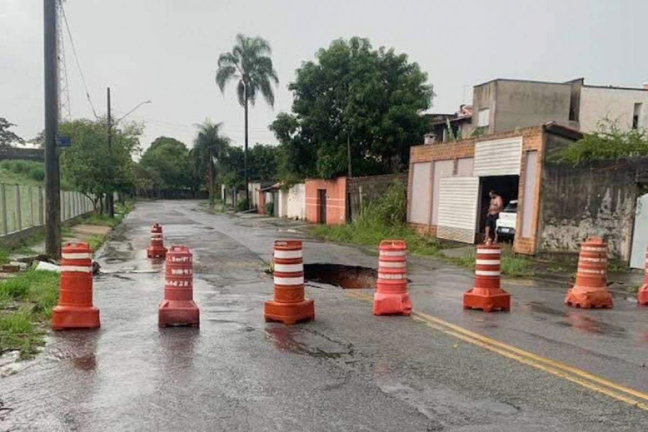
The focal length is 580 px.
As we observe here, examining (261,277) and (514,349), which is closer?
(514,349)

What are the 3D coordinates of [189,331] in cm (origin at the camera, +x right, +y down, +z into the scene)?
(-176, 150, 758)

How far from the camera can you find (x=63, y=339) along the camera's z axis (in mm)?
7090

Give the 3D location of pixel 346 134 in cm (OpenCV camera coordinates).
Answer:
(130, -474, 3369)

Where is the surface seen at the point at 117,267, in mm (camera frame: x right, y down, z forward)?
(-5231, 1296, 14758)

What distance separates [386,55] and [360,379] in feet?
99.6

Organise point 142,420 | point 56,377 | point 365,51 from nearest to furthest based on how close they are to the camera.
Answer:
point 142,420 < point 56,377 < point 365,51

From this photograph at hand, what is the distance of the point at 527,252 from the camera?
57.0 ft

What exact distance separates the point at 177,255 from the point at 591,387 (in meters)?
5.25

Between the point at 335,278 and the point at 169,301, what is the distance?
22.5 feet

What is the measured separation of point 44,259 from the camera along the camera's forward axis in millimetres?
13445

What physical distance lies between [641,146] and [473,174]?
6.14 metres

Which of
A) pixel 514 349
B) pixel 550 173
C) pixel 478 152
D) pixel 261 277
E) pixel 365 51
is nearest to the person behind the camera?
pixel 514 349

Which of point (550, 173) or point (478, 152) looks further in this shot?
point (478, 152)

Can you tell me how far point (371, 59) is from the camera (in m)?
33.1

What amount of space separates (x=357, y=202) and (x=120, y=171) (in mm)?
14787

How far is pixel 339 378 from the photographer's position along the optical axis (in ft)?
18.3

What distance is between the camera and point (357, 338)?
7.22 m

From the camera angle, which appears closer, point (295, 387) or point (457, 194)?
point (295, 387)

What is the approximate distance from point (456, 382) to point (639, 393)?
1595 mm

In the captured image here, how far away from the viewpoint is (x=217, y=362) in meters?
6.12

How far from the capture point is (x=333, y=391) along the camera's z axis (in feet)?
17.1

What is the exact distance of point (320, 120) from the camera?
33.8 metres
